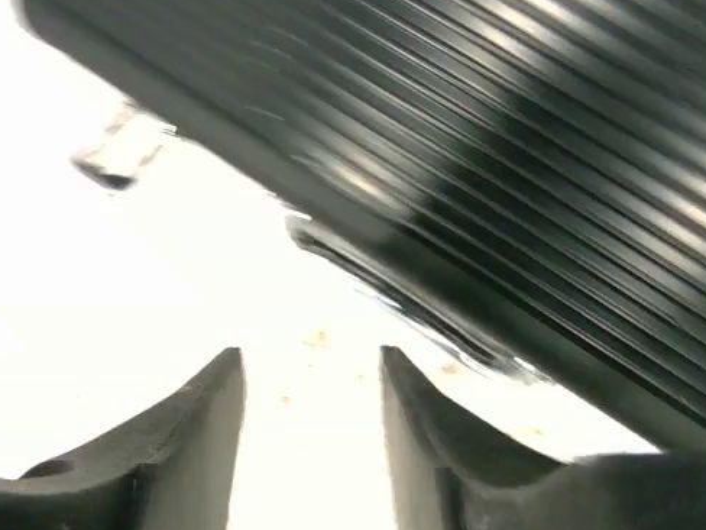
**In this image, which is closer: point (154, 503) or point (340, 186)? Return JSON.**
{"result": "point (154, 503)"}

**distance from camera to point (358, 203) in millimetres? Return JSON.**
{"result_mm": 175}

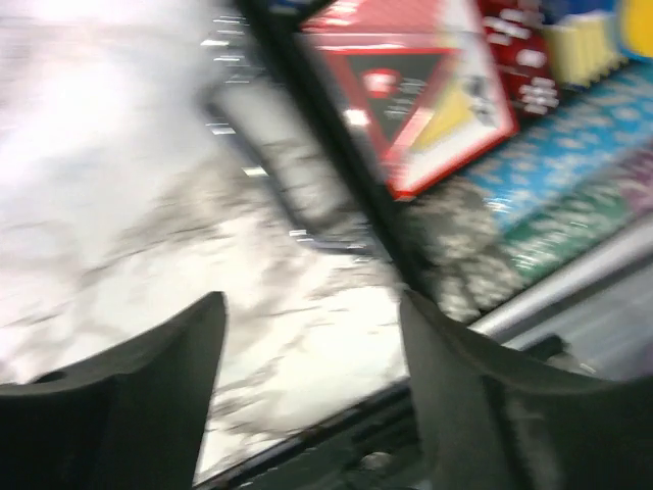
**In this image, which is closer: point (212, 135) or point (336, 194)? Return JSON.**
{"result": "point (212, 135)"}

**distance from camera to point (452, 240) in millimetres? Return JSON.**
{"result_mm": 199}

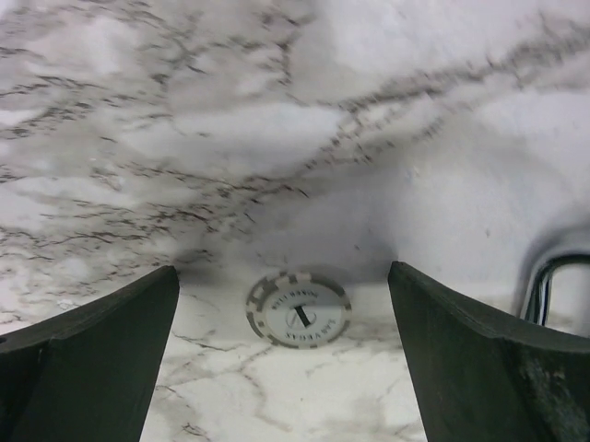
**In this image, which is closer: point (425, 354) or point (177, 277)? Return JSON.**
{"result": "point (425, 354)"}

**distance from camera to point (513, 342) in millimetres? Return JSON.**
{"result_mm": 65}

